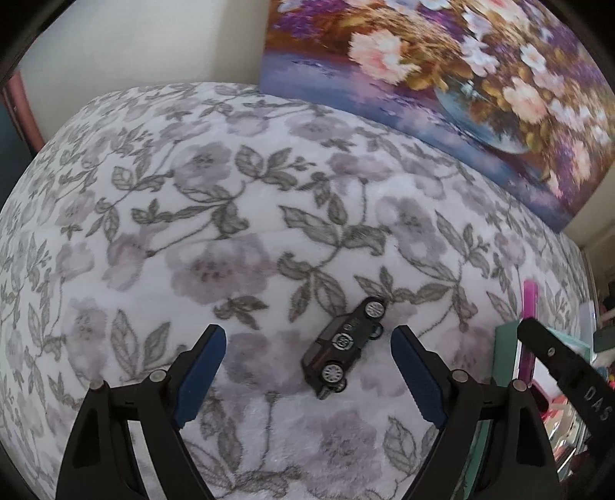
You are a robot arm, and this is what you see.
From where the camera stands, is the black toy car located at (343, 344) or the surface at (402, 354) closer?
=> the surface at (402, 354)
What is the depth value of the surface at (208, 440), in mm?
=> approx. 113 millimeters
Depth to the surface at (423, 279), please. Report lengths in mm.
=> approx. 177 millimeters
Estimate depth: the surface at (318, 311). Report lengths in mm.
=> approx. 158 millimeters
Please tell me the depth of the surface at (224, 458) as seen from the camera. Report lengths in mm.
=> approx. 108 millimeters
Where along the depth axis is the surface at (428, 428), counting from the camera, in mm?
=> approx. 129 millimeters
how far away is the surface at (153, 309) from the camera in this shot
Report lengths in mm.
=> approx. 142 millimeters
